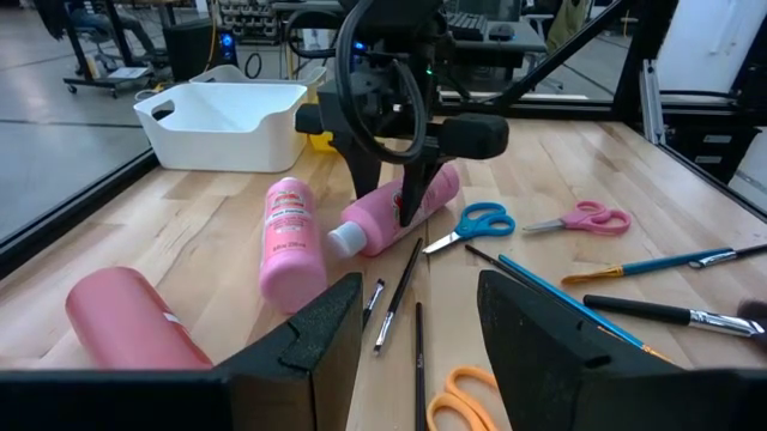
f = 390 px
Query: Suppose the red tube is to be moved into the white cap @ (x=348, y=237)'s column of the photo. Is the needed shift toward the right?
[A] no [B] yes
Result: B
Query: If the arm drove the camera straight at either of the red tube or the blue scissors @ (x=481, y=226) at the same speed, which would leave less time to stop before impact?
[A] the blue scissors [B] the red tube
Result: B
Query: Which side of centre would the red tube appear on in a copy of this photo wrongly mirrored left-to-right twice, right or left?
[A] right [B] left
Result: B
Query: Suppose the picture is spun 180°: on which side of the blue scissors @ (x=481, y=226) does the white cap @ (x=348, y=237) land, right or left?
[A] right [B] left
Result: A
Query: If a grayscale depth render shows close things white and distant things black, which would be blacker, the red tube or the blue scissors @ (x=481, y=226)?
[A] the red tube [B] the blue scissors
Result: B
